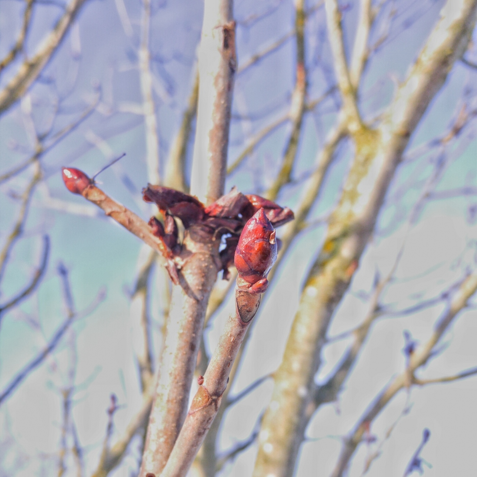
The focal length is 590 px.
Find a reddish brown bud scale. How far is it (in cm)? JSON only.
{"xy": [257, 252], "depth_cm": 16.0}
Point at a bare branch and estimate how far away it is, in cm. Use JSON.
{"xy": [212, 386], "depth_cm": 17.9}
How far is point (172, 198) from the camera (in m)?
0.211
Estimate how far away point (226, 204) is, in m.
0.210
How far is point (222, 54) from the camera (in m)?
0.237
